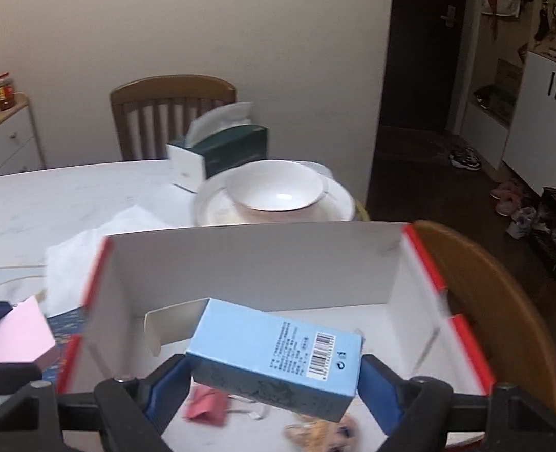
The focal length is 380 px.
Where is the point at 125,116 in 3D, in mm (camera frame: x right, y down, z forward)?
(-531, -396, 1234)

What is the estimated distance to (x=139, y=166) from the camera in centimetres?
67.4

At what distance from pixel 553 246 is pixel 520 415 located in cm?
214.3

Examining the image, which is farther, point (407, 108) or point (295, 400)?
point (407, 108)

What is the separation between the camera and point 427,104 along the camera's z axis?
284.6cm

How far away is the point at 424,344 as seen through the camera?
298 mm

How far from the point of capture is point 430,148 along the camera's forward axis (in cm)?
269.4

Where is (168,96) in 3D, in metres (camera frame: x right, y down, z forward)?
(-0.362, -0.439, 1.193)

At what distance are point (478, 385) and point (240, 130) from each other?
506 mm

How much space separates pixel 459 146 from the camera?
2702 mm

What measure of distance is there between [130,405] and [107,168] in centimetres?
68.5

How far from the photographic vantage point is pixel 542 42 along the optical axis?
1.761m

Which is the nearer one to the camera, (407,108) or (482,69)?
(482,69)

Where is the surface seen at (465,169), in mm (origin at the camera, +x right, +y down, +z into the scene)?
(1325, -433, 2478)

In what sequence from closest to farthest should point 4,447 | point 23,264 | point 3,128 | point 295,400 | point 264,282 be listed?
point 4,447 → point 295,400 → point 264,282 → point 23,264 → point 3,128

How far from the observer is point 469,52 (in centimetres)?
247.6

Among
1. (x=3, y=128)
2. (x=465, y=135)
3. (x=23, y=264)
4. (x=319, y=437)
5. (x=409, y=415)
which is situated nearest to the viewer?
(x=409, y=415)

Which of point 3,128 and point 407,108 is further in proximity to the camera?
point 407,108

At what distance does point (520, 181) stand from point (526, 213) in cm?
42.2

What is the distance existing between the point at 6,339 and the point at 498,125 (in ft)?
9.218

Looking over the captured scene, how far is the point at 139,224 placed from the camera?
51.8 cm

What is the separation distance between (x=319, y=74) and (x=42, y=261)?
1.065m

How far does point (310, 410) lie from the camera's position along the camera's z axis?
0.434ft
